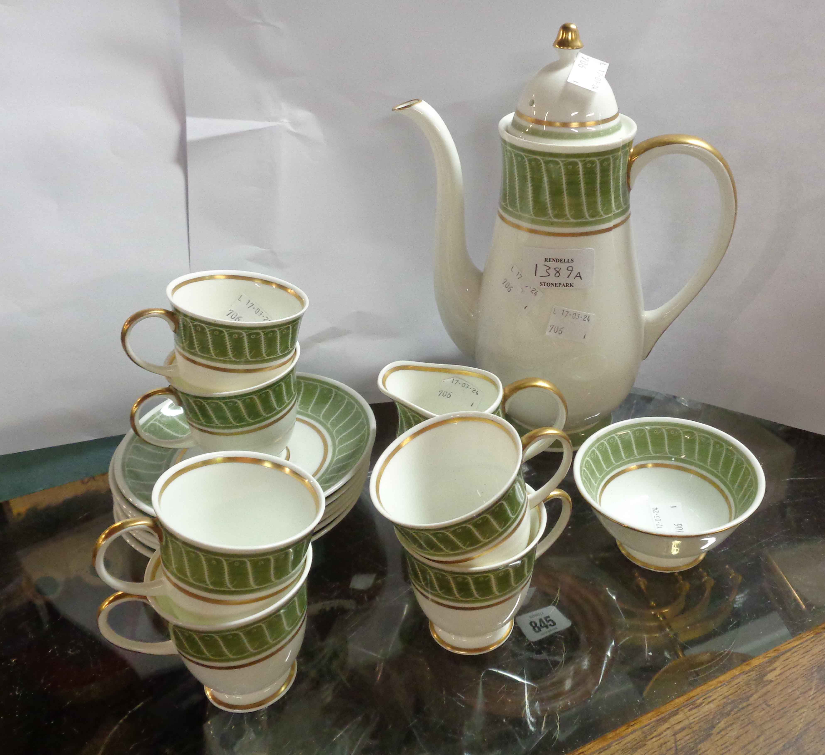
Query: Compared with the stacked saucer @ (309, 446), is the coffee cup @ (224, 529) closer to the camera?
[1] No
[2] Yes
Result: [2]
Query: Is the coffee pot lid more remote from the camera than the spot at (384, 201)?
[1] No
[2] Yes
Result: [1]
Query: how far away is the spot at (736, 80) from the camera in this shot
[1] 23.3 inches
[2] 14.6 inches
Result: [1]
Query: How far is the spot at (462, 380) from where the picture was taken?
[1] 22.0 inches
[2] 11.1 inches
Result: [1]
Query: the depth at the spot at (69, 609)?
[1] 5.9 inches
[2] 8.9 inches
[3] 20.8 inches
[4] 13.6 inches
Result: [3]
